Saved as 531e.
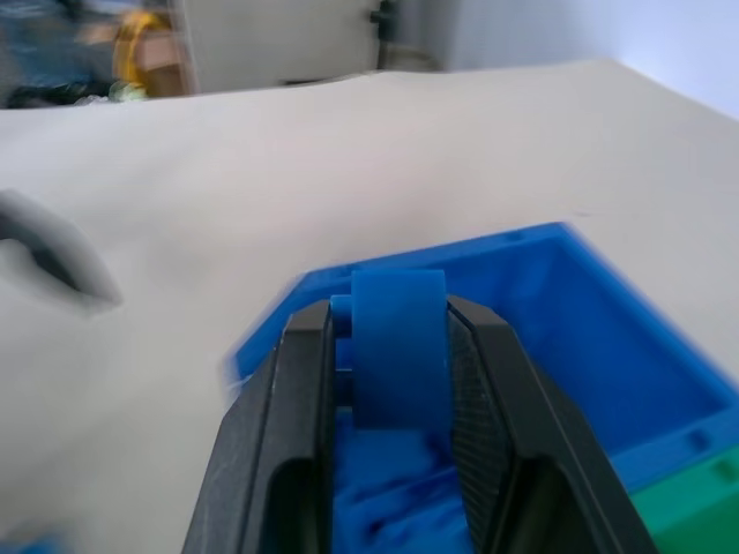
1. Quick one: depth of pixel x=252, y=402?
Around 2.6 in.
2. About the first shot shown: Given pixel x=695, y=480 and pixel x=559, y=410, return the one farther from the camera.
Pixel x=695, y=480.
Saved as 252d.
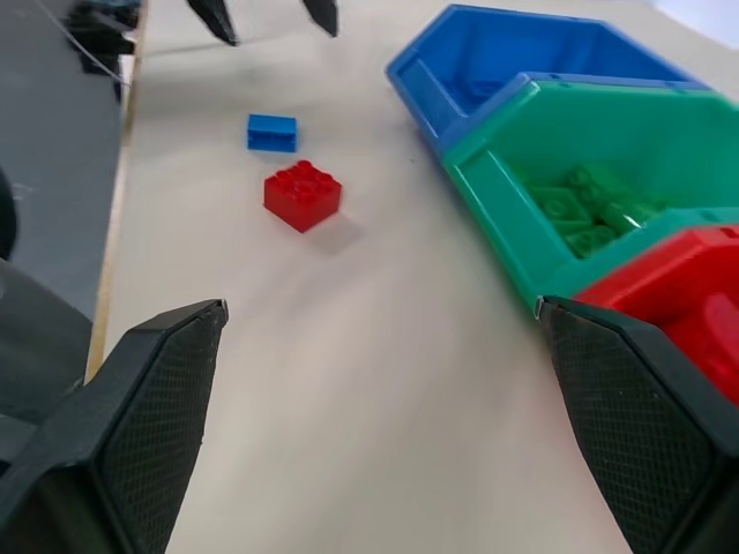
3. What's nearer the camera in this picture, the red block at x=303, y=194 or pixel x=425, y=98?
The red block at x=303, y=194.
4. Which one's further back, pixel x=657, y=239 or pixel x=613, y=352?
Pixel x=657, y=239.
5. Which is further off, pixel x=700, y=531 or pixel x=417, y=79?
Pixel x=417, y=79.
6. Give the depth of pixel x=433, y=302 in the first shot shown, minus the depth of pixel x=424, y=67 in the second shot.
-8.8 in.
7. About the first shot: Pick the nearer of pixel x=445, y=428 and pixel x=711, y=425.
Pixel x=445, y=428.
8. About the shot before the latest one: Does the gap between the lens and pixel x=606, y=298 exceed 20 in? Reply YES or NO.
NO.
